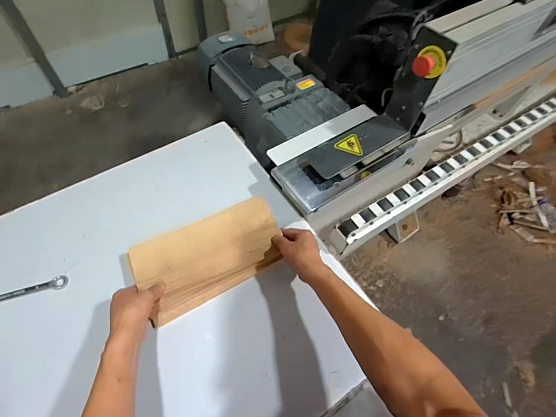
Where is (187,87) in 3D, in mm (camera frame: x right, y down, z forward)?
(-754, -999, 2451)

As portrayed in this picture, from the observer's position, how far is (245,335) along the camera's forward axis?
579 millimetres

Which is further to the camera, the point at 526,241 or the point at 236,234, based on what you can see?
the point at 526,241

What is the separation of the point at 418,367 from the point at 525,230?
2.168 meters

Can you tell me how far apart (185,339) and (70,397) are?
0.219 meters

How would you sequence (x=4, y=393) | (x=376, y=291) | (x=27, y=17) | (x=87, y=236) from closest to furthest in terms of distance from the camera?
(x=4, y=393) → (x=87, y=236) → (x=376, y=291) → (x=27, y=17)

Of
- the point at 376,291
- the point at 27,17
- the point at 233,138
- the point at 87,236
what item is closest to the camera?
the point at 87,236

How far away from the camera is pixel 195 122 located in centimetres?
235.8

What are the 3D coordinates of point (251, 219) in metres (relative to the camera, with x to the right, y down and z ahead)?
(-0.059, 0.022, 0.655)

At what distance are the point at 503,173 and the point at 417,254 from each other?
102.7 centimetres

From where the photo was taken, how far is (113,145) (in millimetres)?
2180

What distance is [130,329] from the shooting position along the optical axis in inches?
17.82

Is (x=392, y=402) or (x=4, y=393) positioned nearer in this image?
(x=392, y=402)

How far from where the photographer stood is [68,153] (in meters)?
2.073

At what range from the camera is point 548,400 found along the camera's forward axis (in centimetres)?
146.5

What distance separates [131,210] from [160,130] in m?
1.831

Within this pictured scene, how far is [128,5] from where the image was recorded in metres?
2.142

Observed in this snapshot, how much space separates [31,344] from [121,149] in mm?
1925

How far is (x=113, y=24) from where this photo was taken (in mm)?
2172

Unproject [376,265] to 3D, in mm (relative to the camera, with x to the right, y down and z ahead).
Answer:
(532, 305, 1682)

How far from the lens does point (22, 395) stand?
0.517 metres

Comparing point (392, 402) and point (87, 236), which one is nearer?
point (392, 402)

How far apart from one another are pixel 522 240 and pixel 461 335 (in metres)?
0.938
